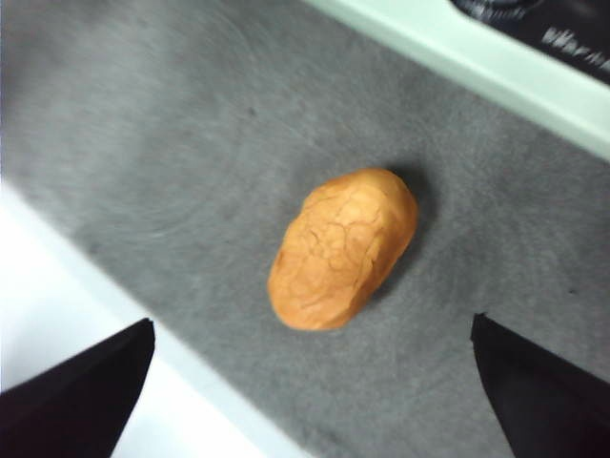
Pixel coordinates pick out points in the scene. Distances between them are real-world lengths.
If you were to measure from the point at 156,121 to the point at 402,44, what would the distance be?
0.170 meters

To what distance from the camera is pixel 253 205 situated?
263 millimetres

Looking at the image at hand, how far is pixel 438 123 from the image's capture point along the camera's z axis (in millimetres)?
234

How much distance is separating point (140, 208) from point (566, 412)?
266mm

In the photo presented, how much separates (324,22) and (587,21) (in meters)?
0.142

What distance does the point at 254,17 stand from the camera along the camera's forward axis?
27.2cm

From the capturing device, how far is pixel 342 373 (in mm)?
240

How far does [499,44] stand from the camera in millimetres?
177

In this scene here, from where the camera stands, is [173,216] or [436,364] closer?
[436,364]

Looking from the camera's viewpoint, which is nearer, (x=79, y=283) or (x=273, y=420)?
(x=273, y=420)

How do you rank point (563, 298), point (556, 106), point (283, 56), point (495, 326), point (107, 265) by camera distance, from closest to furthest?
point (495, 326), point (556, 106), point (563, 298), point (283, 56), point (107, 265)

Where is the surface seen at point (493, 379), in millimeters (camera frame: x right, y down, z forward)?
(45, 38, 109)

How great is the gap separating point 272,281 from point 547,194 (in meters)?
0.144

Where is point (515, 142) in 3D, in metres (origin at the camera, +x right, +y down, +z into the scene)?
(0.104, -0.044, 0.222)

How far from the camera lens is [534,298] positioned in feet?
0.702

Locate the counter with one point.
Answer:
(144, 142)

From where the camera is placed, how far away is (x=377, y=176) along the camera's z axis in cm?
20.2

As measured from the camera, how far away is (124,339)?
0.351 feet
